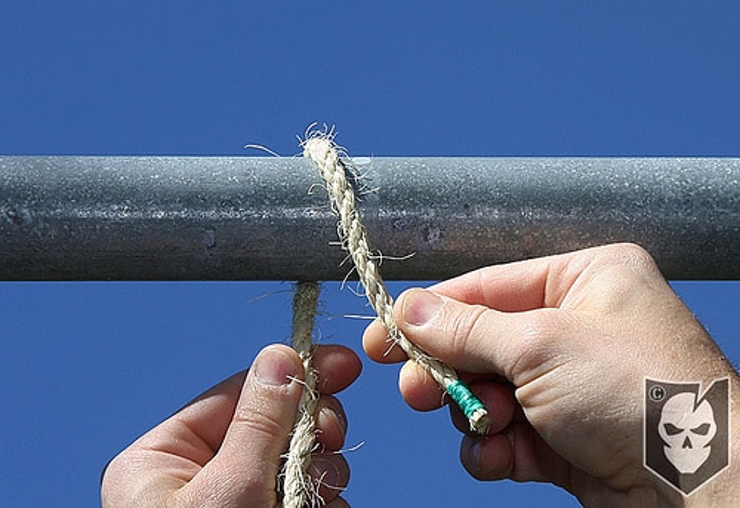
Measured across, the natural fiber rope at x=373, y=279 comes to 0.3 in.
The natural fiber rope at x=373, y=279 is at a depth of 27.4 in.
